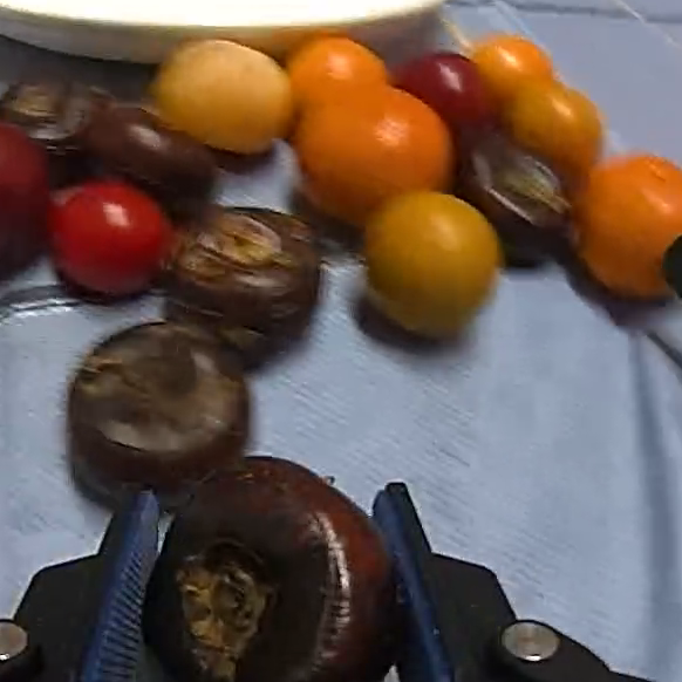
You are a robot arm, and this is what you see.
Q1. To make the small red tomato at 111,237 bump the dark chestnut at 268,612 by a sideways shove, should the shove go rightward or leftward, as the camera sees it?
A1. Rightward

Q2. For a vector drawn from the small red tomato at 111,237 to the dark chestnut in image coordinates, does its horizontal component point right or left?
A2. Right

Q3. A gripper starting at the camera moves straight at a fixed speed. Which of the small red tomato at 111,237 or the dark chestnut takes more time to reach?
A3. The small red tomato

